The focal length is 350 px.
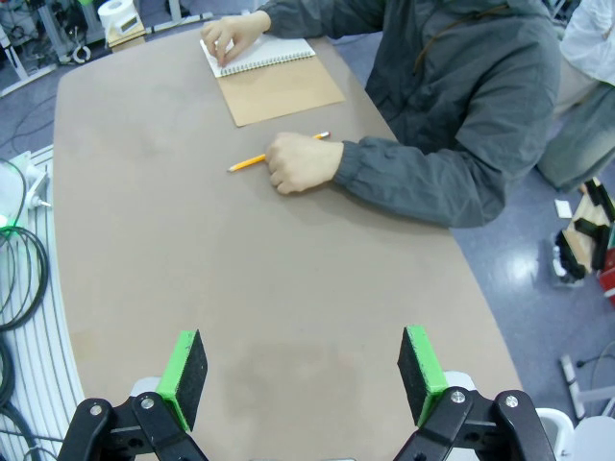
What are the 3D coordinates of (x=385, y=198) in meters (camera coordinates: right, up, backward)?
(0.108, 0.056, -0.476)

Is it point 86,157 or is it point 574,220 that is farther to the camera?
point 574,220

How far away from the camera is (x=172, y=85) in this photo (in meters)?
0.584

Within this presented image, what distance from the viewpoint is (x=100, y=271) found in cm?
44.0

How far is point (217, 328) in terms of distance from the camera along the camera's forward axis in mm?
432

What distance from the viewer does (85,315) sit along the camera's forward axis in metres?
0.413

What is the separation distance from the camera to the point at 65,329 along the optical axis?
20.56 inches

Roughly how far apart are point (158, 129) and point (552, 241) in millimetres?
1960

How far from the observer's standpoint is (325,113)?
588 millimetres

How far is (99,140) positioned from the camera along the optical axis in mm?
522

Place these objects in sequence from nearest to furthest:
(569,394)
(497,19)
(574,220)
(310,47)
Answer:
1. (497,19)
2. (310,47)
3. (569,394)
4. (574,220)

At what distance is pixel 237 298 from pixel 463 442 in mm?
393

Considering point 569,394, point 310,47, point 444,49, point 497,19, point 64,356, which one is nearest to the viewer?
point 497,19

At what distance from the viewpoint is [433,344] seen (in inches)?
17.82

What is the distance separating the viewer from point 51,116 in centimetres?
153.9

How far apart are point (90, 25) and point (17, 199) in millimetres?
1725

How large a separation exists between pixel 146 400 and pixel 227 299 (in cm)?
36.9

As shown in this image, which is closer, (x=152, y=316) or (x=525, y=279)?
(x=152, y=316)

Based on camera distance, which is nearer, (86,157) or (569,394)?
(86,157)

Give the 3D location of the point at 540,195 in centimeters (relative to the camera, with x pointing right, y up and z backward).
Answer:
(137.0, 25.5, -173.7)

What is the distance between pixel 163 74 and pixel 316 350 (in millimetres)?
574

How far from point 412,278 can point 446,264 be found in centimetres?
6.3

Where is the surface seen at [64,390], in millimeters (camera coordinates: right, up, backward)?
(-442, -276, -480)
